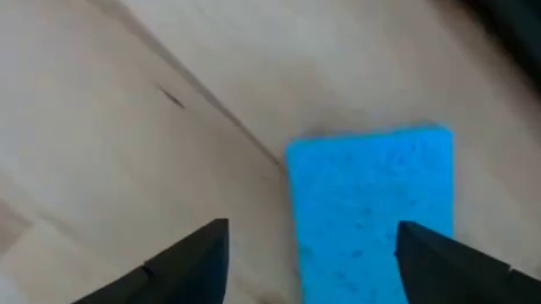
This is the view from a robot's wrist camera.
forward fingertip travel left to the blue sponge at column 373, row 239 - 4cm
